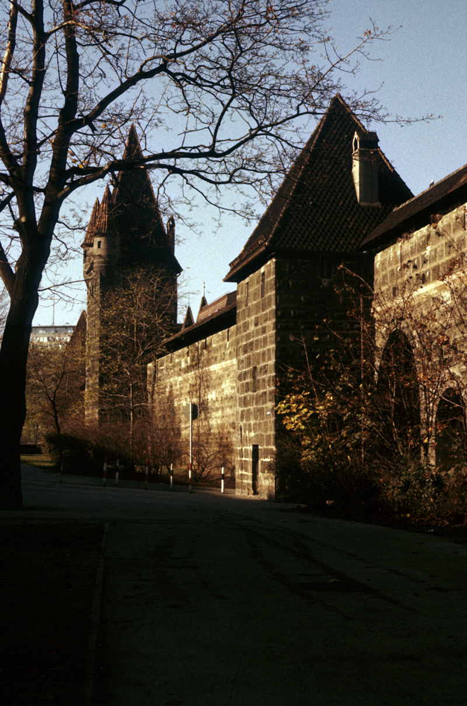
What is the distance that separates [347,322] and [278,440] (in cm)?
338

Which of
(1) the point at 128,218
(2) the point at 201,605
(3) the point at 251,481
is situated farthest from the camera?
(1) the point at 128,218

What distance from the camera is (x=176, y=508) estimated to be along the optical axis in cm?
1441

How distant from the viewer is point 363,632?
4.59 meters

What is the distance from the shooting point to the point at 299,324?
18969 millimetres

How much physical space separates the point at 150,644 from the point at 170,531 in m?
5.65

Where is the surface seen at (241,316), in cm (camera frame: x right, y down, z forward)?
(22, -104, 2198)

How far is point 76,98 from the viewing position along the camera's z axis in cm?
1288

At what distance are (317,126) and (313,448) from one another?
9.44 meters

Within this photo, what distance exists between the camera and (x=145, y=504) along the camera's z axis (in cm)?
1528

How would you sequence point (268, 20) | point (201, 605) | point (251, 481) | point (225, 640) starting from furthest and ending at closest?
point (251, 481), point (268, 20), point (201, 605), point (225, 640)

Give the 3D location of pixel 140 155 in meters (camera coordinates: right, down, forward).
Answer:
(-1.59, -3.40, 13.38)

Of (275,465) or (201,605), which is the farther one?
(275,465)

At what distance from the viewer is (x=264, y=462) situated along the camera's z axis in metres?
19.4

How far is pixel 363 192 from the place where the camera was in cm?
1939

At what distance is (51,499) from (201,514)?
13.2ft

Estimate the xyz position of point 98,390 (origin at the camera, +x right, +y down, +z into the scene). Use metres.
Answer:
(-6.61, 1.86, 38.16)

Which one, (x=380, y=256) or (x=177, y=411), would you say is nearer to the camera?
(x=380, y=256)

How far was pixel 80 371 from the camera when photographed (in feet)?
173

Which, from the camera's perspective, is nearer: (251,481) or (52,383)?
(251,481)

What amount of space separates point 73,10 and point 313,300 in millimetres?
9166

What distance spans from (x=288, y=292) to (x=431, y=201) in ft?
17.5

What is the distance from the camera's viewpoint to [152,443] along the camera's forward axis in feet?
89.0
